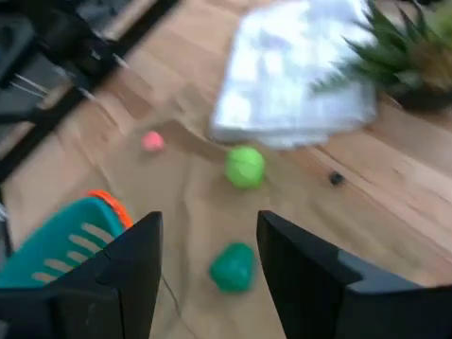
If I poke the right side of the light green ball @ [245, 164], as seen in the image, does it move closer to the tiny dark ball @ [337, 179]? no
If this photo were flipped top-to-bottom, would the light green ball @ [245, 164] appear to the left or right of the tiny dark ball @ [337, 179]? left
